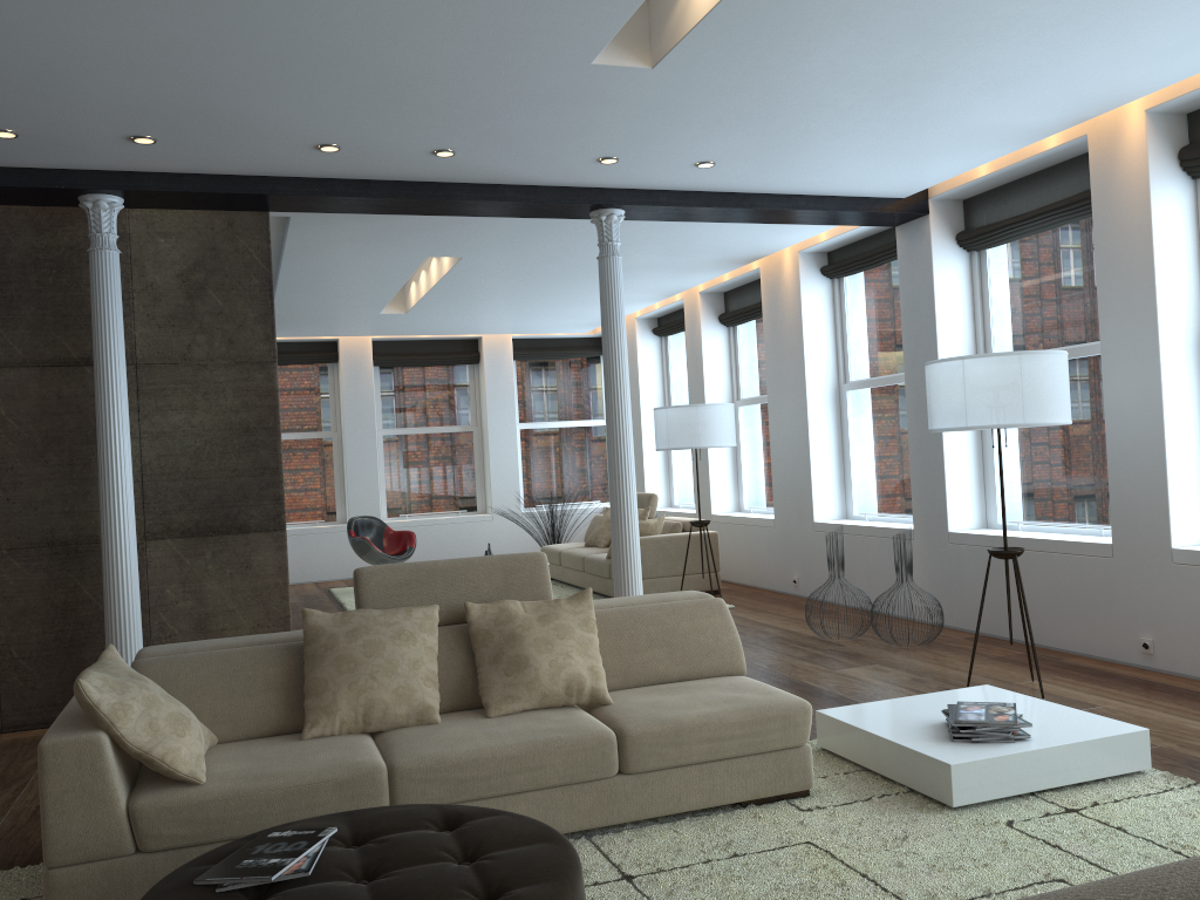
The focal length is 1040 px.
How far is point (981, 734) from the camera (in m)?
3.998
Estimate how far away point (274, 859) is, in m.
2.568
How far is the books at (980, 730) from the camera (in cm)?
400.3
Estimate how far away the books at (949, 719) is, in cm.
399.6
